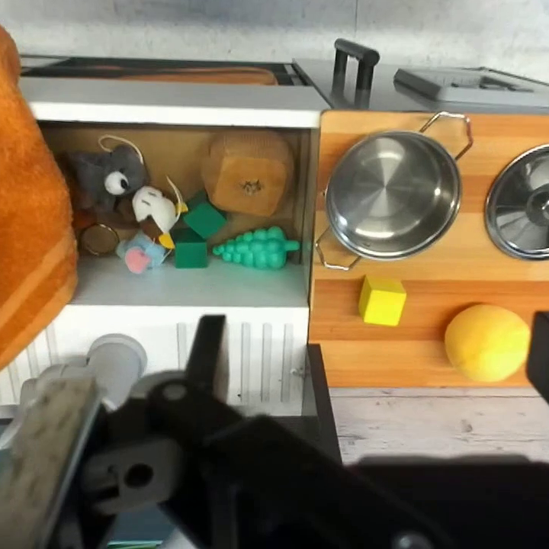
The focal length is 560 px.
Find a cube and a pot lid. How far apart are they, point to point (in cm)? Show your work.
Cube: pixel (382, 300), depth ≈ 43.8 cm
Pot lid: pixel (547, 201), depth ≈ 43.2 cm
Offset in the image plane ≈ 14.8 cm
Depth offset = 43.8 - 43.2 = 0.6 cm
Straight-line distance = √(offset in the image plane² + depth offset²) = √(14.8² + 0.6²) = 14.8 cm
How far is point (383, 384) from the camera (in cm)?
50.4
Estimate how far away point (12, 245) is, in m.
0.44
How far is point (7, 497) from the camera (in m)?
0.08
